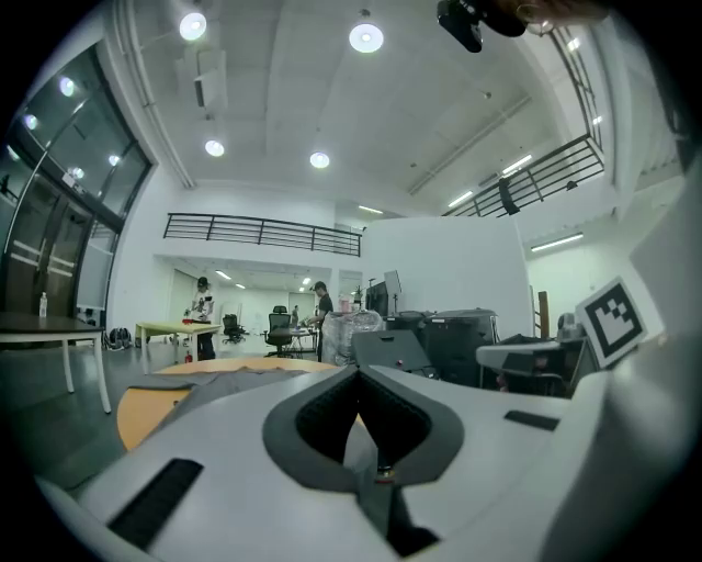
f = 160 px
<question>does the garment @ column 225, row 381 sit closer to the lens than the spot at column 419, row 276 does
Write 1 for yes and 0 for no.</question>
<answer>1</answer>
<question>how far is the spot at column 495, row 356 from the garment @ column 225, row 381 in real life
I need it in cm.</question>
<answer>86</answer>
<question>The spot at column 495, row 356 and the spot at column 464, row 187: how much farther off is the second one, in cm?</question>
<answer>532</answer>
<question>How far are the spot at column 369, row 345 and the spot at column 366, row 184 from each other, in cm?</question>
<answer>619</answer>
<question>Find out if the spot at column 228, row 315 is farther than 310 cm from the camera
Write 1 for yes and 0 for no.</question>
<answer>1</answer>
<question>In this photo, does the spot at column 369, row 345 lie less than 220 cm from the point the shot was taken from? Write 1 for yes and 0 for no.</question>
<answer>1</answer>
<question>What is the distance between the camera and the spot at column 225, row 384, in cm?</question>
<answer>50</answer>
